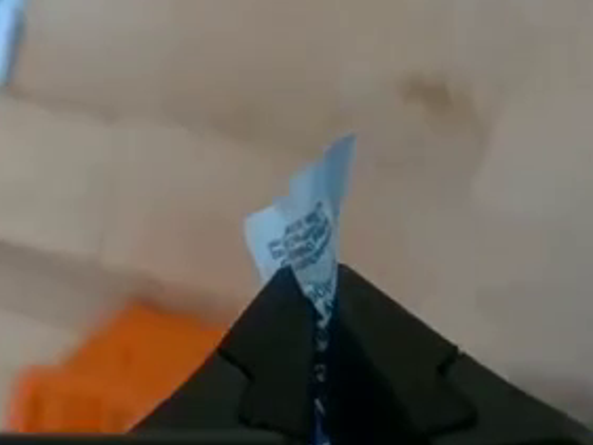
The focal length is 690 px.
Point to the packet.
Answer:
(317, 203)

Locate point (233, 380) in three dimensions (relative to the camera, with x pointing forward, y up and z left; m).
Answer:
(0.068, -0.015, 0.006)

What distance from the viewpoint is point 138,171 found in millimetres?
190

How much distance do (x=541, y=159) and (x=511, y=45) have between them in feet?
0.103

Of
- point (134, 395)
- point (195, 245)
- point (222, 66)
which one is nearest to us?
point (134, 395)

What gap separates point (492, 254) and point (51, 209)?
0.125 metres

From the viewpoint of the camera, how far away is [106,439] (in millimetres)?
36

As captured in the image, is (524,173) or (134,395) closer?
(134,395)

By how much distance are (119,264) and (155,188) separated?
2.7cm

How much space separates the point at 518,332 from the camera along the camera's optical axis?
0.204 metres

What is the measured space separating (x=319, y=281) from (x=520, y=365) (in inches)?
5.19

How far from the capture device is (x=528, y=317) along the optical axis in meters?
0.202

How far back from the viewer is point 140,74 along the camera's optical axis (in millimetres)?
179

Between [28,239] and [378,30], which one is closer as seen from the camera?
[378,30]

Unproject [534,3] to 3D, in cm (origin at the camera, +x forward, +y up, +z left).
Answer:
(16.8, 5.3, -5.8)

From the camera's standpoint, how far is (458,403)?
6.6 centimetres

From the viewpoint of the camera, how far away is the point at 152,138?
185 mm

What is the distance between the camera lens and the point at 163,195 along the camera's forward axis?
192 mm
